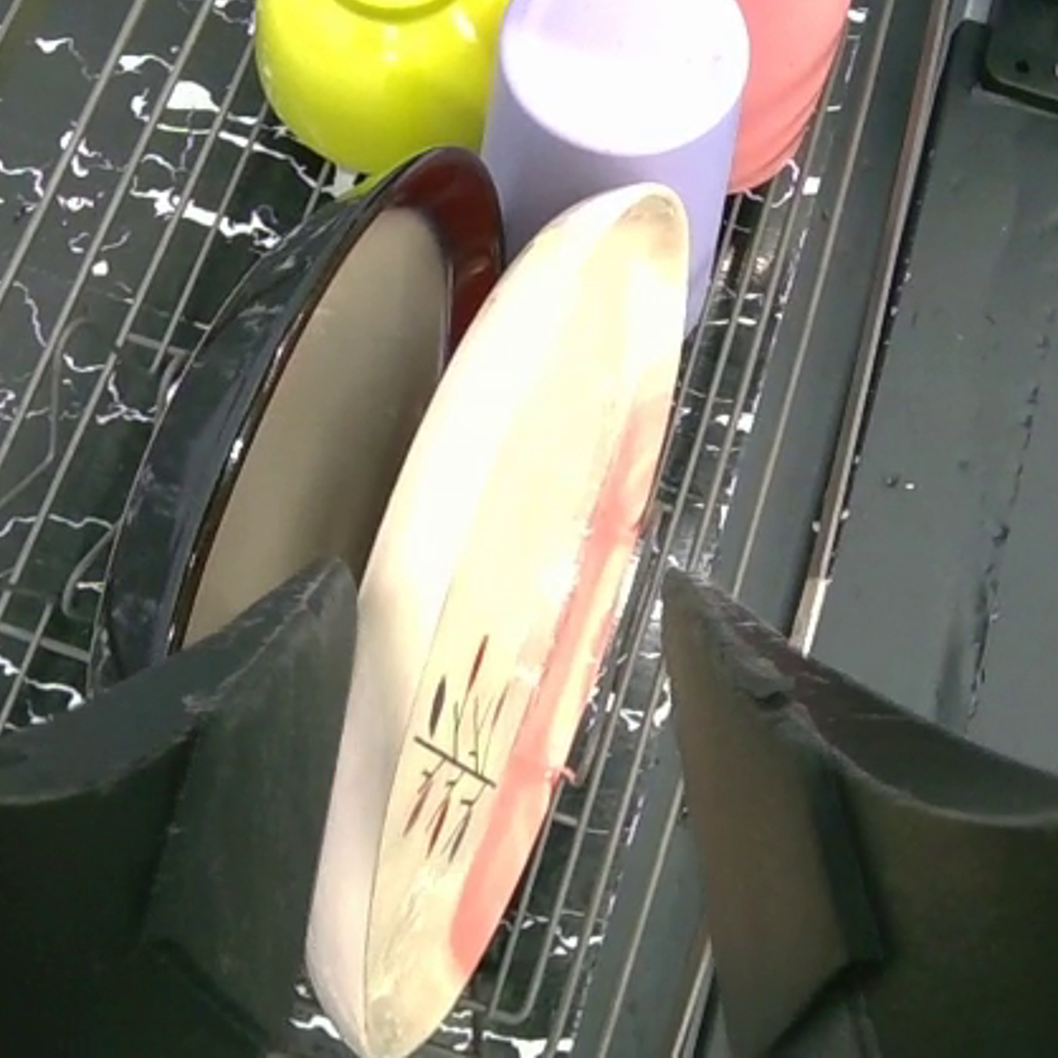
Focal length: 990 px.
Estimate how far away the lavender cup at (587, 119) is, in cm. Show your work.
Real size ≈ 6.0 cm
Opposite edges: (493, 102), (732, 146)
Apparent size = sqrt((732 - 493)^2 + (146 - 102)^2) = 243 px
Depth = focal length * real size / apparent size = 990 * 6.0 / 243 = 24.4 cm
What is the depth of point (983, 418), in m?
0.376
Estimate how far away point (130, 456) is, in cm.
36.3
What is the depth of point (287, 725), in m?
0.100
